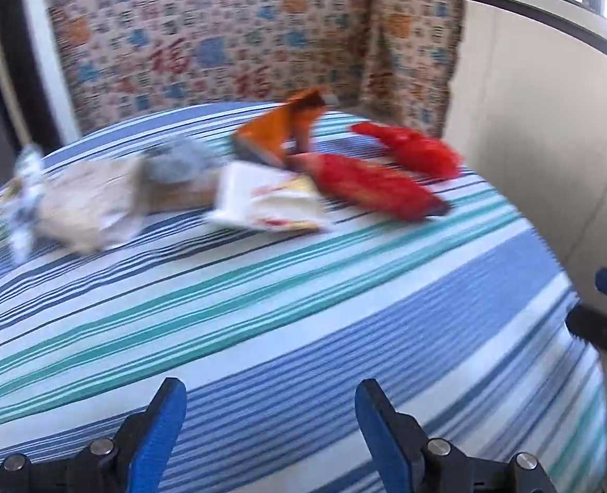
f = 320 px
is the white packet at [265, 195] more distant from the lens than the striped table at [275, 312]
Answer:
Yes
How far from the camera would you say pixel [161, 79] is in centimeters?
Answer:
That's 78.6 cm.
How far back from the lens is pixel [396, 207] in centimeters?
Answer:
It's about 23.0 cm away.
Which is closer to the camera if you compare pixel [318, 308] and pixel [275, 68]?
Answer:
That's pixel [318, 308].
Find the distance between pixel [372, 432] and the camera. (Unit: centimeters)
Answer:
Close to 8.8 cm.
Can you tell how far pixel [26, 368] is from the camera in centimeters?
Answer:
13.0 cm.
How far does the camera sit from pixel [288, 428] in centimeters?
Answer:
It's roughly 12.9 cm from the lens.
